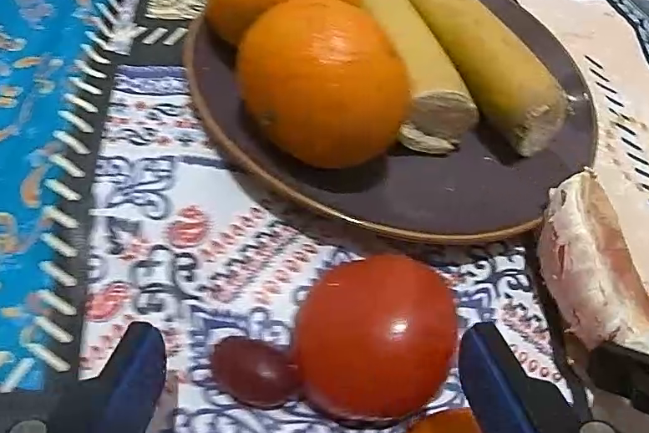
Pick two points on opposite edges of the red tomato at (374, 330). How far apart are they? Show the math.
Physical size ~ 4.6 cm
Edges: (374, 255), (374, 420)
Size in the image = 420 - 255 = 165 px
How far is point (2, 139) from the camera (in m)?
0.186
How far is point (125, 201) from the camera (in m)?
0.173
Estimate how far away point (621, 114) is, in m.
0.260
